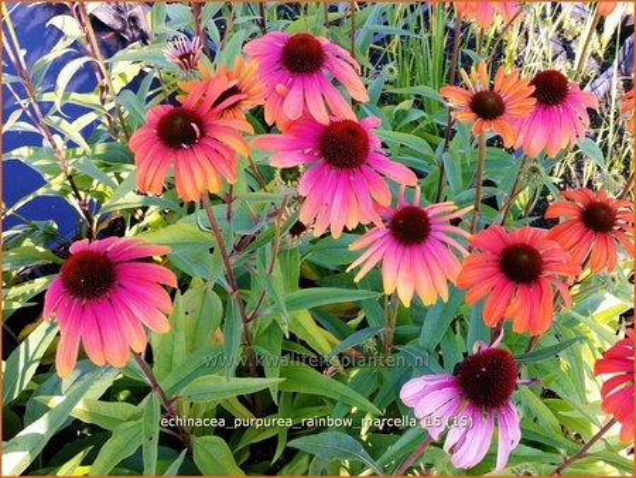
- ok so the hairy stem seen at column 448, row 111 and the orange coneflower seen at column 516, row 276, which one is further away from the camera in this shot
- the hairy stem
- The flower center disc seen at column 488, row 378 to the green leaf seen at column 224, row 388, how far?
- ~176mm
- Not the length, the width: how wide is the green stem seen at column 479, row 181?
- ~5mm
- For a 100mm opening, is the pink coneflower seen at column 337, row 170 narrow enough?
- yes
- Not the length, the width: how wide is the flower center disc seen at column 488, row 378?
- ~33mm
- I'd like to know the width of the orange coneflower seen at column 516, row 276.
- ~65mm
